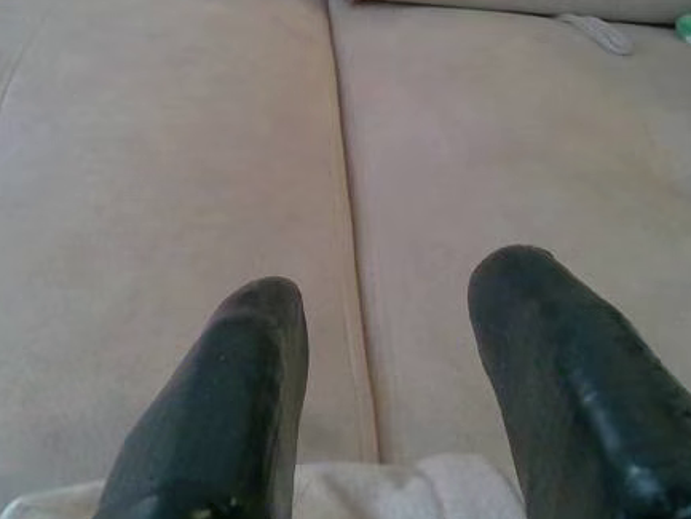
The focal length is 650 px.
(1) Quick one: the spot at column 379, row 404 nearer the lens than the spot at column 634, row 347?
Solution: Nope.
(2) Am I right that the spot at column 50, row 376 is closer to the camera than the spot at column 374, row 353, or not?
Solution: Yep.
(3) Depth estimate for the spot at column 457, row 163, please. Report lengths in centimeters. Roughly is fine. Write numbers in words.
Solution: Fifty-six centimetres.
